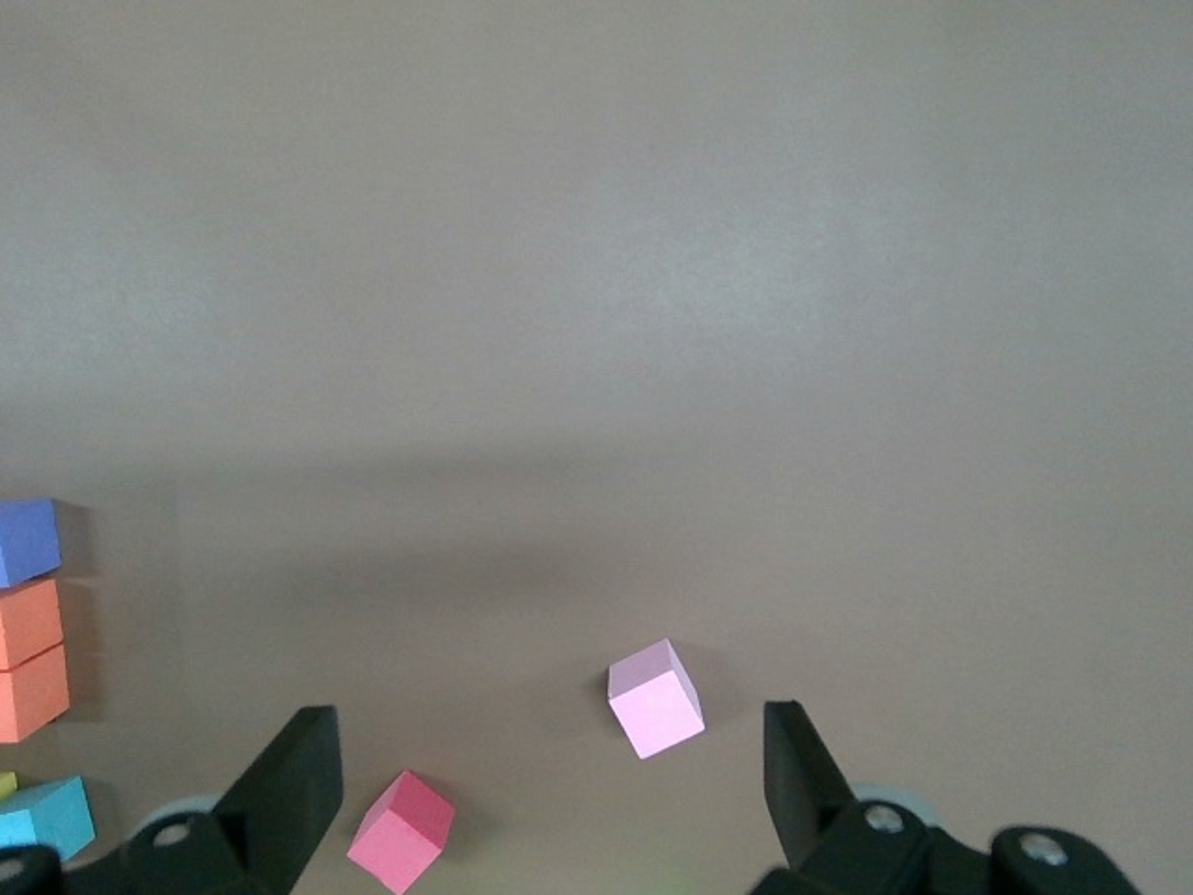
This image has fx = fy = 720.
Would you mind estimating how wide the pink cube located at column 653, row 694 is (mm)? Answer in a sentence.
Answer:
I'd say 67 mm.
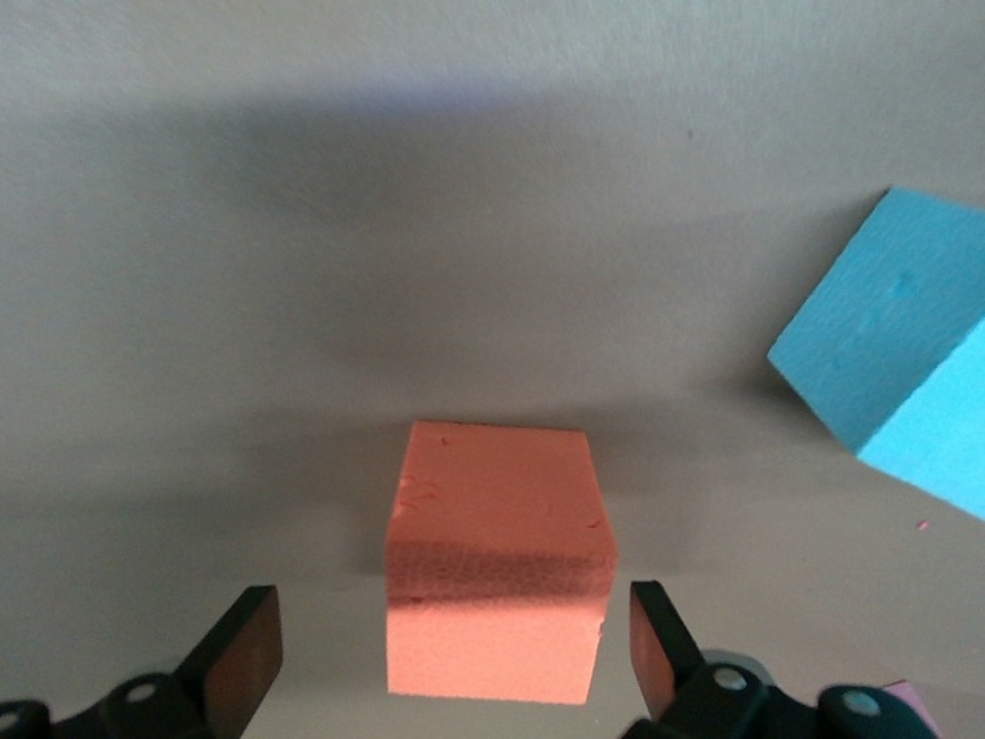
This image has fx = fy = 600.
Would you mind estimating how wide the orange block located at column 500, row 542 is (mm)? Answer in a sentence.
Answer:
I'd say 59 mm.
